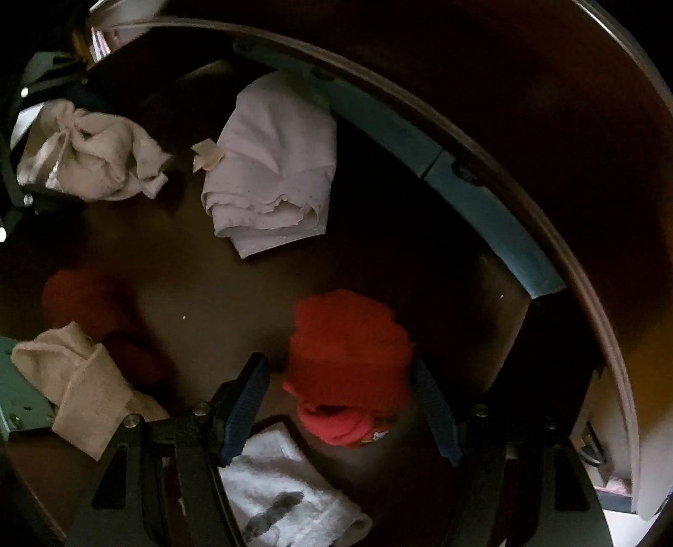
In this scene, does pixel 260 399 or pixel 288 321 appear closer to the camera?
pixel 260 399

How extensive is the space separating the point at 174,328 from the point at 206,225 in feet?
0.213

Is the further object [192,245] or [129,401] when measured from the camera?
[192,245]

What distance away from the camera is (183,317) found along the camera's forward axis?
127 mm

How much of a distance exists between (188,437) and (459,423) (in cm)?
8.1

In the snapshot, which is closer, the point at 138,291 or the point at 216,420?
the point at 216,420

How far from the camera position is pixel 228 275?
0.446ft

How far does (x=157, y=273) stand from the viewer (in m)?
0.131

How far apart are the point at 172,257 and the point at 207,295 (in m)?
0.037

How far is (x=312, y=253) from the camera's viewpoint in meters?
0.143

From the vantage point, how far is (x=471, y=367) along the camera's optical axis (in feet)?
0.425

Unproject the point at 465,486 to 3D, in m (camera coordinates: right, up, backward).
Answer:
(0.032, -0.049, -0.045)

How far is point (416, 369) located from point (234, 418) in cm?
7.8

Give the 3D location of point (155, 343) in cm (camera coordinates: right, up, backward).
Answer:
(-10.6, -3.1, -11.9)

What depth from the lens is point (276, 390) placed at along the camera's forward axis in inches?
4.72

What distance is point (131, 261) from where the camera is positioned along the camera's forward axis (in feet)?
0.423

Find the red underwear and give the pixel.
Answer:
[349, 349]

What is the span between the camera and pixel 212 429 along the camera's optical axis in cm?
6.4
